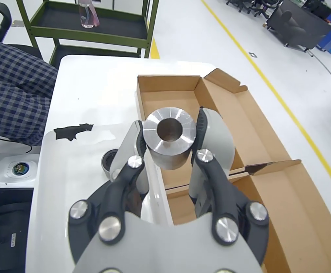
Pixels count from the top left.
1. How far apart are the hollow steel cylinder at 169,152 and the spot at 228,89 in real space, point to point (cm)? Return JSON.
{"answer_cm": 54.9}
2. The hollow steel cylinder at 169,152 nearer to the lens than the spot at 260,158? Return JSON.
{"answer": true}
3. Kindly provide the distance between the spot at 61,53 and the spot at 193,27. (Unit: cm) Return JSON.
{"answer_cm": 176.6}
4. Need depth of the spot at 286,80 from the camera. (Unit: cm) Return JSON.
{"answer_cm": 184.1}
